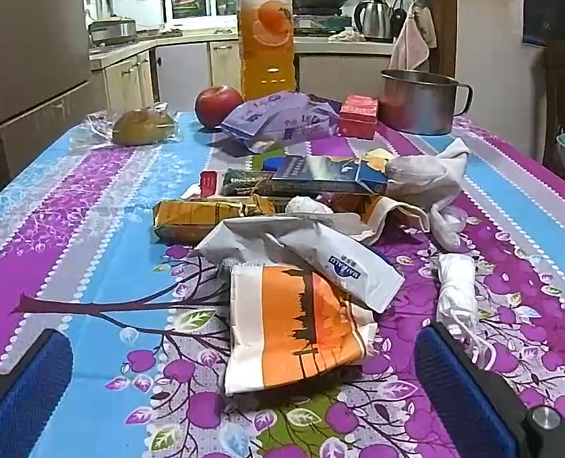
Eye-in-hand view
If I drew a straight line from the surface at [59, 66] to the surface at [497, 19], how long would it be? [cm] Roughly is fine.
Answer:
157 cm
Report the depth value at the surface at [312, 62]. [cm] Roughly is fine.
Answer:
162 cm
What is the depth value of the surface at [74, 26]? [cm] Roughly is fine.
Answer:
98 cm
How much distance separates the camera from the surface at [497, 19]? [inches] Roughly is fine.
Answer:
53 in
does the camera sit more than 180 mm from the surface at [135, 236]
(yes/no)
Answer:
yes
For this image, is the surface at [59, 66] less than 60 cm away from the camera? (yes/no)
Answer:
no
